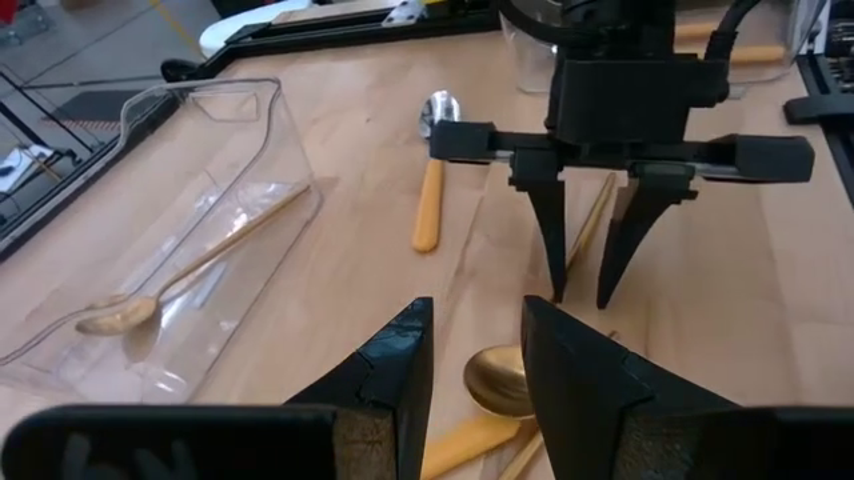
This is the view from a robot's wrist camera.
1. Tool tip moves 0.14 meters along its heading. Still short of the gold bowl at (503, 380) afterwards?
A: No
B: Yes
A
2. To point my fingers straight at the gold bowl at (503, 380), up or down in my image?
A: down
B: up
A
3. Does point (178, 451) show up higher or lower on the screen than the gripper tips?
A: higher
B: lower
B
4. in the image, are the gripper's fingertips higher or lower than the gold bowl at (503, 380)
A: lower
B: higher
B
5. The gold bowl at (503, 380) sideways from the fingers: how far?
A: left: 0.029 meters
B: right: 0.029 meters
B
